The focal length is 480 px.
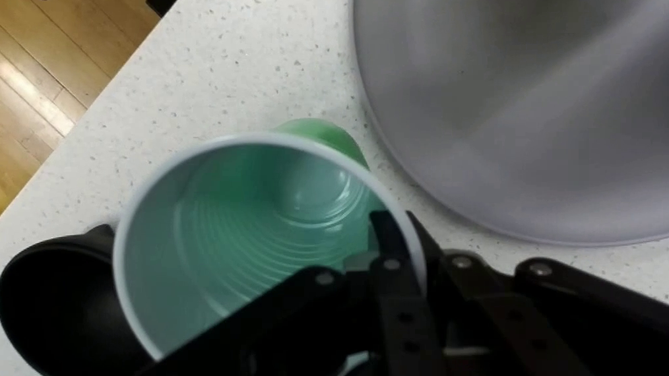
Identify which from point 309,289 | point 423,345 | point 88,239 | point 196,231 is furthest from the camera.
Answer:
point 88,239

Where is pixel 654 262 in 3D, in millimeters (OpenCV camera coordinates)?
(196, 46, 307)

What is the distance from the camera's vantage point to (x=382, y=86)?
273 mm

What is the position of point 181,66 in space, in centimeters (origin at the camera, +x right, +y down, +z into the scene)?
(-9.4, -7.5, 29.3)

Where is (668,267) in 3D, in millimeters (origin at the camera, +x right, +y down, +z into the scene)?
(204, 49, 307)

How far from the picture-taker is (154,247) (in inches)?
6.89

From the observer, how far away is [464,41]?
266 millimetres

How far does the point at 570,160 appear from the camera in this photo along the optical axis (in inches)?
11.20

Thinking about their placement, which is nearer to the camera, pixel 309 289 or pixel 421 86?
pixel 309 289

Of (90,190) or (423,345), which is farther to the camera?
(90,190)

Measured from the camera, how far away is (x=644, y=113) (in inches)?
10.65

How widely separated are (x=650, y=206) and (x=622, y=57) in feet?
0.291

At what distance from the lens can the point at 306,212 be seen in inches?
9.78

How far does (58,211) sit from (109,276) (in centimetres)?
6.1

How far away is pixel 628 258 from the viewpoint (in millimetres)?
308

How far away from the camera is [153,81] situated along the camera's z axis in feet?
0.978

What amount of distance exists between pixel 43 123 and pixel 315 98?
128.5 cm

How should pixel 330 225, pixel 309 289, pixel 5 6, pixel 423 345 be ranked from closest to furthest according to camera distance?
1. pixel 423 345
2. pixel 309 289
3. pixel 330 225
4. pixel 5 6

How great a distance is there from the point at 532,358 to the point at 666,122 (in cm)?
24.5

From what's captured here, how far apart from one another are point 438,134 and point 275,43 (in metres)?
0.109

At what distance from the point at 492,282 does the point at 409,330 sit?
3.7 cm

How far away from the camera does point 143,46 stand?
0.952 ft

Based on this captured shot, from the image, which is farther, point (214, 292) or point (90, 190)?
point (90, 190)
